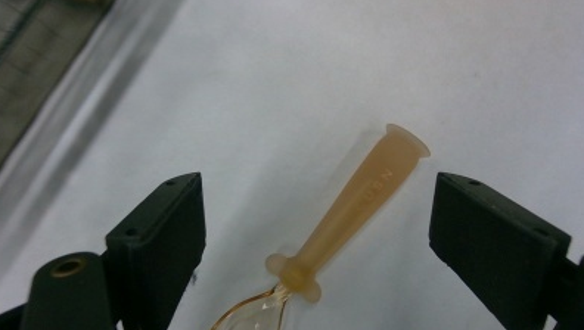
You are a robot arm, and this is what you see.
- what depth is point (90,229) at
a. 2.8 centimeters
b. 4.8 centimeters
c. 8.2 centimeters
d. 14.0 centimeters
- d
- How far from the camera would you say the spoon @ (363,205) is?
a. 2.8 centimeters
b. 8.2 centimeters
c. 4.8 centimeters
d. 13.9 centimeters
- d
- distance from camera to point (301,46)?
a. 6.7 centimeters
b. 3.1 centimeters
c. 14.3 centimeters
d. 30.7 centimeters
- c
